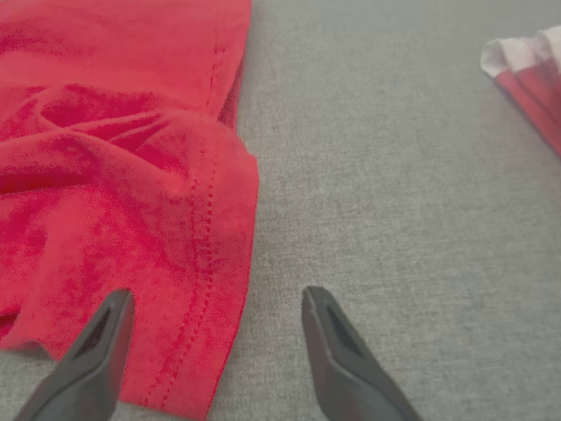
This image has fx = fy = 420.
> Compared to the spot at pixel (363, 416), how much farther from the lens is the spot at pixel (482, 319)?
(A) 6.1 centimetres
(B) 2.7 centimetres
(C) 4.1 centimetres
A
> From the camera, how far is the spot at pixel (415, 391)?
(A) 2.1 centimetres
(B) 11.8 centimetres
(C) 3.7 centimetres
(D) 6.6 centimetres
B
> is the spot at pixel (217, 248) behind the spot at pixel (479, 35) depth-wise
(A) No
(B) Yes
A
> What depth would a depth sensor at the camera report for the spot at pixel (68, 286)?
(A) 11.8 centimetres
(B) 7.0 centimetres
A
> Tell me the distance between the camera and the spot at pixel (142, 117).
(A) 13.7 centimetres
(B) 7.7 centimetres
A
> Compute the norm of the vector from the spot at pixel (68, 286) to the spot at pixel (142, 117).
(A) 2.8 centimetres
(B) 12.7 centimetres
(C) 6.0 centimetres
C
